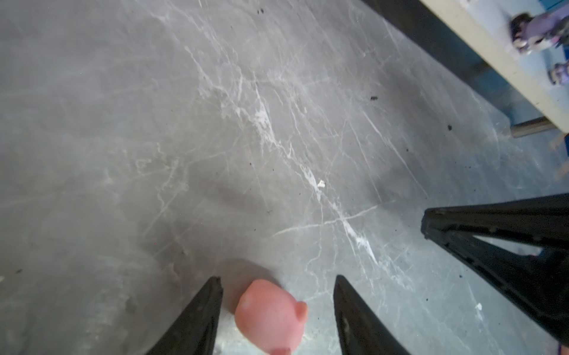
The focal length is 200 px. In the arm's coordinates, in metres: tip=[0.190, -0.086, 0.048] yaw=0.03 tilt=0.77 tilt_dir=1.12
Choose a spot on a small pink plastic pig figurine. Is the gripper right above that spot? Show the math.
Small pink plastic pig figurine: at (271, 318)
Where the gripper would land: (248, 267)
Gap right in the image ≈ 0.007 m
Gap up in the image ≈ -0.022 m
Image right, in the arm's axes = (cos(yaw), sin(yaw)) = (cos(0.03), sin(0.03)) = (1.000, 0.030)
Image up, in the arm's axes = (-sin(yaw), cos(yaw)) = (-0.030, 1.000)
Move = gap right · image right + gap up · image up = 0.007 · (1.000, 0.030) + (-0.022) · (-0.030, 1.000) = (0.008, -0.022) m
New position = tip + move = (0.190, -0.086) + (0.008, -0.022) = (0.198, -0.108) m
Distance to move = √(0.008² + (-0.022)²) = 0.023 m
Lined up (within 0.02 m)? 0.023 ≥ 0.02, so no
